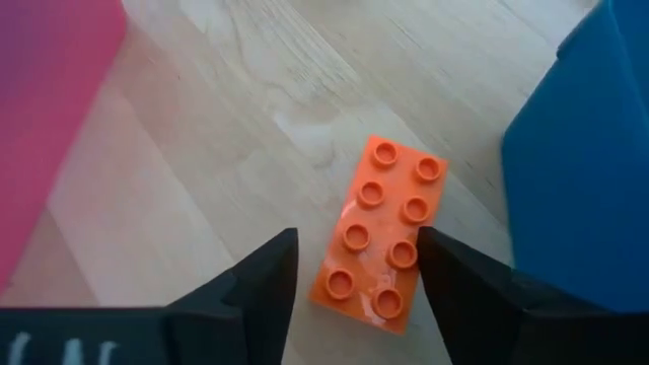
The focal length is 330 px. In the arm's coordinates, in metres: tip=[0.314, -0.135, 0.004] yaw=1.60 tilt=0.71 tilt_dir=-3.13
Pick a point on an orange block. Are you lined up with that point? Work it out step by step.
Orange block: at (383, 235)
Going straight down, the gripper lands at: (357, 240)
Gap right in the image ~ 0.008 m
Gap up in the image ~ 0.001 m
Image right, in the arm's axes = (cos(yaw), sin(yaw)) = (cos(1.60), sin(1.60)) = (-0.029, 1.000)
Image up, in the arm's axes = (-sin(yaw), cos(yaw)) = (-1.000, -0.029)
Move = gap right * image right + gap up * image up = 0.008 * (-0.029, 1.000) + 0.001 * (-1.000, -0.029) = (-0.001, 0.008) m
Goal = tip + move = (0.314, -0.135) + (-0.001, 0.008) = (0.313, -0.127) m
Length of the move = sqrt((-0.001)**2 + 0.008**2) = 0.008 m
Lined up (within 0.02 m)? 0.008 < 0.02, so yes
